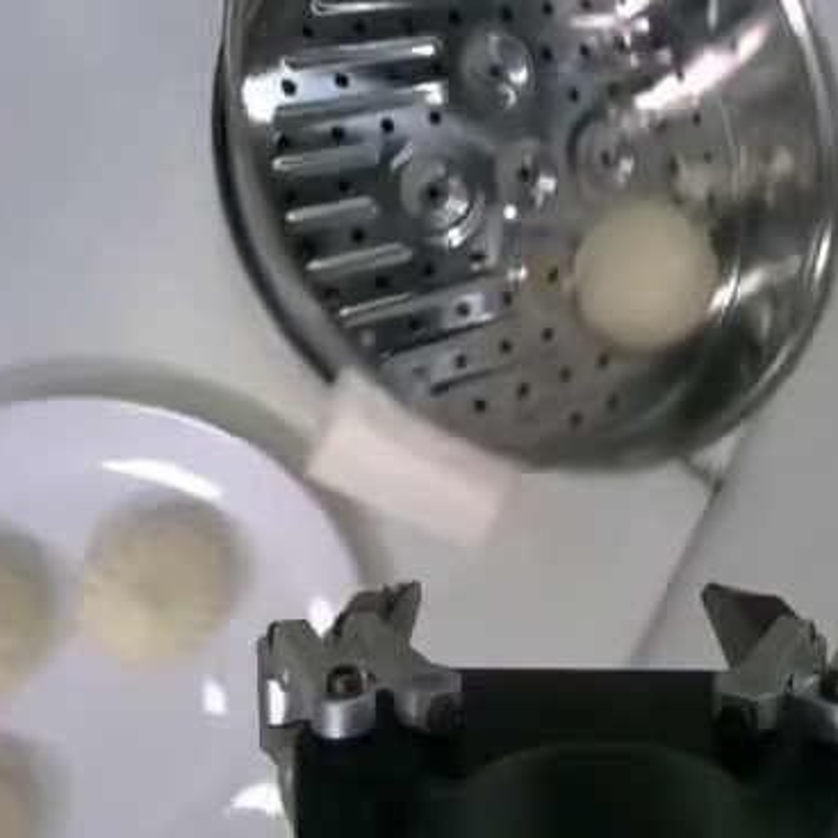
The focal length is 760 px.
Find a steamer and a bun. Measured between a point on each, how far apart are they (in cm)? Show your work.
Steamer: at (477, 251), depth: about 36.6 cm
Bun: at (645, 274), depth: about 38.9 cm
Difference in the image plane: about 8.5 cm
Depth difference = 38.9 - 36.6 = 2.3 cm
Total distance = sqrt(difference in the image plane^2 + depth difference^2) = sqrt(8.5^2 + 2.3^2) = 8.8 cm
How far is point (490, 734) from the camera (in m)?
0.143
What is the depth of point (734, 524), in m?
0.603
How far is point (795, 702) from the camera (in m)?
0.154
